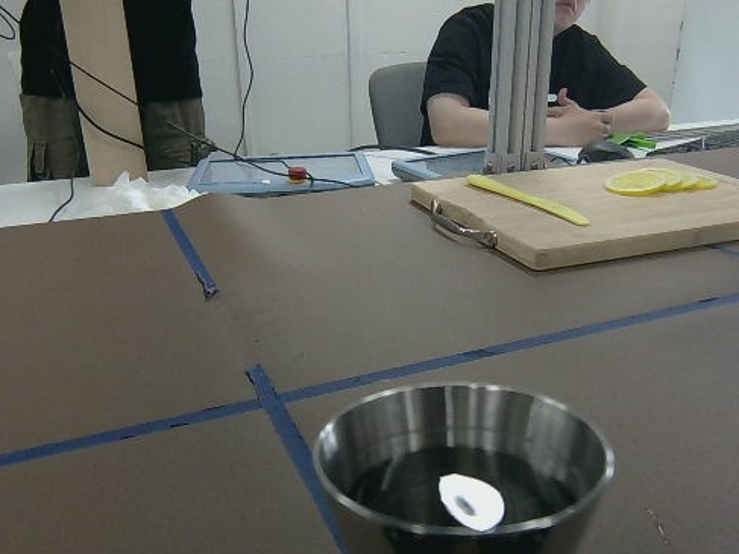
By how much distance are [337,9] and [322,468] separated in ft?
8.661

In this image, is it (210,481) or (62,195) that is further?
(62,195)

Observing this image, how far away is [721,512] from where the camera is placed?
0.275 meters

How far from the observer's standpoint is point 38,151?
1.529 m

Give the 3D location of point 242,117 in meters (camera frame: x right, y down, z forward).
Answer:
(-0.458, -0.574, 2.595)

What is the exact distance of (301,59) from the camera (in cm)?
261.8

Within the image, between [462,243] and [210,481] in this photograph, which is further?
[462,243]

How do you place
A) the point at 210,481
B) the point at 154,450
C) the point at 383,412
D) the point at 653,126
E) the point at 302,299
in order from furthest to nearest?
the point at 653,126, the point at 302,299, the point at 154,450, the point at 210,481, the point at 383,412

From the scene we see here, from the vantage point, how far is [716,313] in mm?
454

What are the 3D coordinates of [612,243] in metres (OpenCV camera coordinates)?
(0.189, -0.026, 0.543)

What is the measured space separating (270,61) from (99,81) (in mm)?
1449

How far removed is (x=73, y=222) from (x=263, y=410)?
40.6cm

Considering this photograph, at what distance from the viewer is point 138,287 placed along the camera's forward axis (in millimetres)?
518

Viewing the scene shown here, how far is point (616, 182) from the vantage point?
0.692 metres

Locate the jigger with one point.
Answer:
(465,519)

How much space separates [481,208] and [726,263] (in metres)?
0.206

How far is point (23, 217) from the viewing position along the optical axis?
41.78 inches

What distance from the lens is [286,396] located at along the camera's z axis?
36.8cm
